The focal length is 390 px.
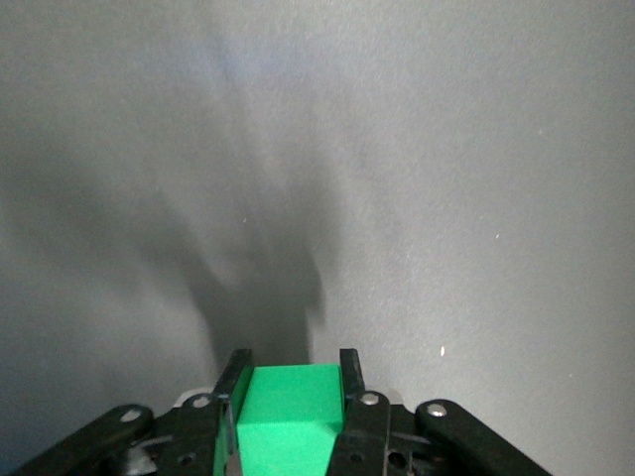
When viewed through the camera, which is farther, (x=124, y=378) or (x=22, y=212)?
(x=124, y=378)

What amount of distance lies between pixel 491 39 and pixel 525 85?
2.4cm

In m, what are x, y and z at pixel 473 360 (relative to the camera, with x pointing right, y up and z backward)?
(0.079, -0.061, -0.196)

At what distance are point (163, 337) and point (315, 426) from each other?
0.311 ft

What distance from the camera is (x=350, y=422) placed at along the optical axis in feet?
0.331

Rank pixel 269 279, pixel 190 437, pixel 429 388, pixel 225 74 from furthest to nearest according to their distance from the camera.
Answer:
1. pixel 429 388
2. pixel 269 279
3. pixel 225 74
4. pixel 190 437

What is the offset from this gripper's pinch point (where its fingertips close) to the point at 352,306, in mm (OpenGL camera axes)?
(26, 32, -19)

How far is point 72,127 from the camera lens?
0.151 meters

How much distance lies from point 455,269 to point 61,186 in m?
0.176

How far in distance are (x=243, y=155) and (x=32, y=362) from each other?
0.140 m

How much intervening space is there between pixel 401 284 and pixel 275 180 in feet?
0.248

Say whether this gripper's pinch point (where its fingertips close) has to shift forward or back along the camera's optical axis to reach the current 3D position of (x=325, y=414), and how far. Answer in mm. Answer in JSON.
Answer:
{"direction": "back", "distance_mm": 41}

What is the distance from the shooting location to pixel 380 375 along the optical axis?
0.640ft

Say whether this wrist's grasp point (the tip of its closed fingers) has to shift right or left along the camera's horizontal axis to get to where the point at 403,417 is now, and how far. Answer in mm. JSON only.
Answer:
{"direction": "right", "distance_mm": 35}

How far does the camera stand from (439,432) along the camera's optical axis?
0.101m

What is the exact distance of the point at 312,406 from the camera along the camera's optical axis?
0.126 metres

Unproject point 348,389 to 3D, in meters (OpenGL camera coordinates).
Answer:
(0.009, -0.049, -0.127)

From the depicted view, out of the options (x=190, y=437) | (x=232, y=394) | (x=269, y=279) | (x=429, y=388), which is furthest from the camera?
(x=429, y=388)

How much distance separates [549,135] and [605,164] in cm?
3.1

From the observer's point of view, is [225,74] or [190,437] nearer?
[190,437]

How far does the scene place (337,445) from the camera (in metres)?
0.089

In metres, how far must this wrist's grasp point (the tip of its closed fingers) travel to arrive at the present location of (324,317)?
0.035

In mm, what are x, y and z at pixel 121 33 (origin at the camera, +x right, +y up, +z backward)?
(-75, 79, -143)

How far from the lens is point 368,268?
178mm

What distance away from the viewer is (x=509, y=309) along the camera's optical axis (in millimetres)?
189

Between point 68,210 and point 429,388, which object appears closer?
point 68,210

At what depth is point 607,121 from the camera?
0.166 metres
